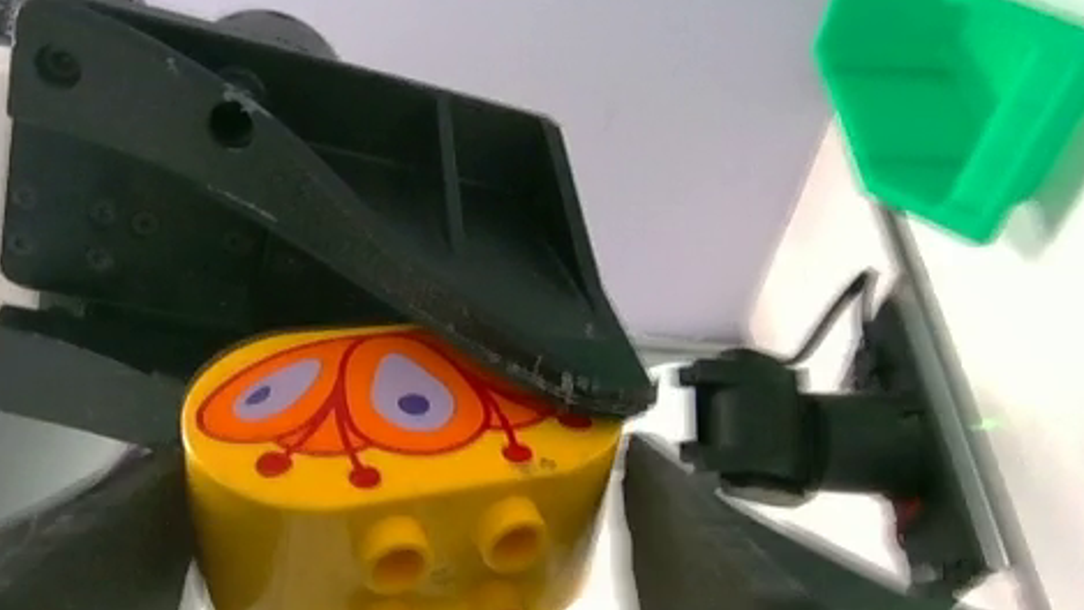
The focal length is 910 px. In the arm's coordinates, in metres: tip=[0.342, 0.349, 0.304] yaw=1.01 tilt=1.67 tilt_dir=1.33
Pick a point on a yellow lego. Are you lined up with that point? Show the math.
Yellow lego: at (380, 525)
Spot straight below the gripper: right of the picture
Error right in the picture ≈ -0.019 m
Error up in the picture ≈ -0.033 m
Picture right, in the arm's axes = (cos(yaw), sin(yaw)) = (cos(1.01), sin(1.01)) = (0.532, 0.847)
Picture up, in the arm's axes = (-sin(yaw), cos(yaw)) = (-0.847, 0.532)
Move = error right × picture right + error up × picture up = -0.019 × (0.532, 0.847) + (-0.033) × (-0.847, 0.532) = (0.018, -0.034) m
Target = tip + move = (0.342, 0.349) + (0.018, -0.034) = (0.360, 0.315) m
Distance to move = √(0.018² + (-0.034)²) = 0.038 m
Lined up (within 0.02 m)? 0.038 ≥ 0.02, so no
